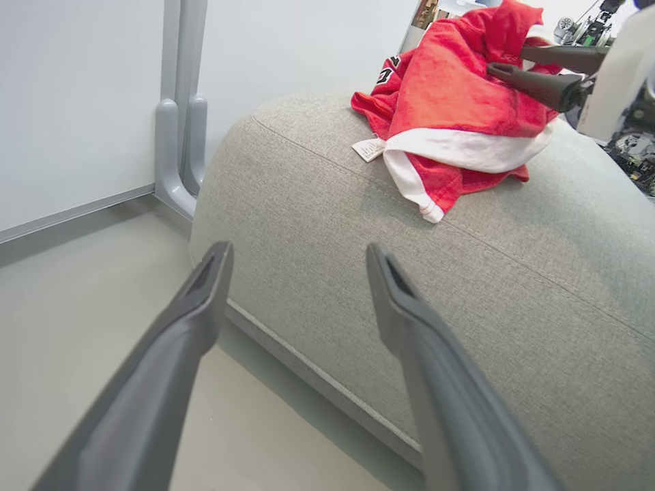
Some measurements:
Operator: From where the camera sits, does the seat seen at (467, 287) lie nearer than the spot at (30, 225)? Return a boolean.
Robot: True
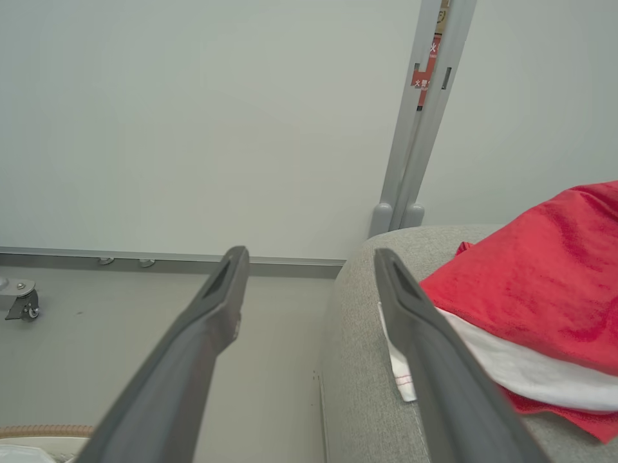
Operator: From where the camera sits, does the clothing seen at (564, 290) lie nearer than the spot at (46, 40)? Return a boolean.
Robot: True
